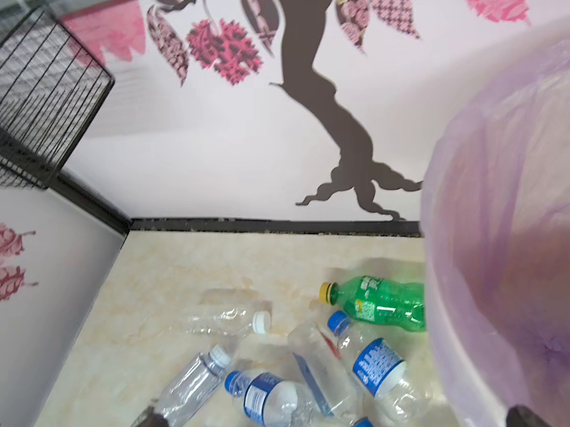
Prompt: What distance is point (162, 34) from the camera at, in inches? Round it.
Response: 17 in

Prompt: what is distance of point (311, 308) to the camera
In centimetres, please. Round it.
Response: 54 cm

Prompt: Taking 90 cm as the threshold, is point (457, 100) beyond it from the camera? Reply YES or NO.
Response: NO

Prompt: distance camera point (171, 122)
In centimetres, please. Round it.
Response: 55 cm

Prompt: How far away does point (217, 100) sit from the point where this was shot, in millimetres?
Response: 491 mm

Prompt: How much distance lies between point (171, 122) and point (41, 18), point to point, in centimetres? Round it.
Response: 19 cm

